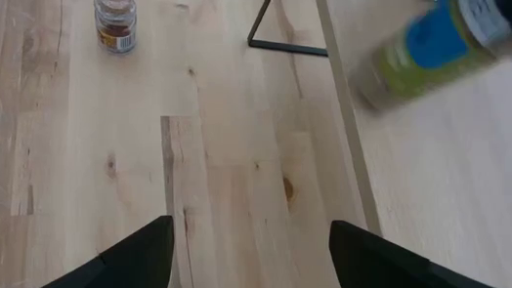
Let me know the depth of the dark-lidded jar at (112, 15). In centimetres, please.
around 30.6 cm
To line the hand up with the dark-lidded jar at (112, 15), how far left or right, and how far up or down (centimetres)?
left by 11.9 cm, up by 9.7 cm
